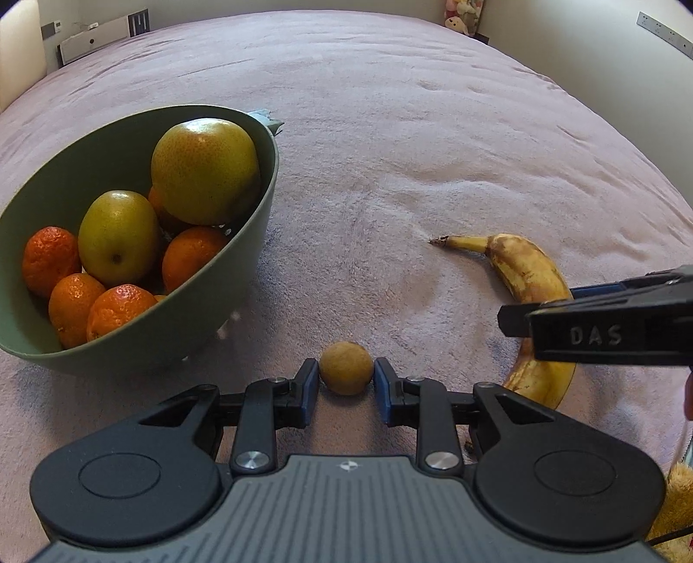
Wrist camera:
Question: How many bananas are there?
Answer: One banana

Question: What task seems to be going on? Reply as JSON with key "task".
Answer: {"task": "picking up fruit and putting it in a bowl"}

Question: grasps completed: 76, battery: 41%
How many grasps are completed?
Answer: 76 grasps

Question: What distance separates the green bowl at (243, 277) from the camera?
Answer: 13.6 centimetres

Question: From this vantage point, how far off is the point at (93, 427)?
Answer: 12.9 centimetres

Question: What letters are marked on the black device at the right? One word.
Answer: DAS

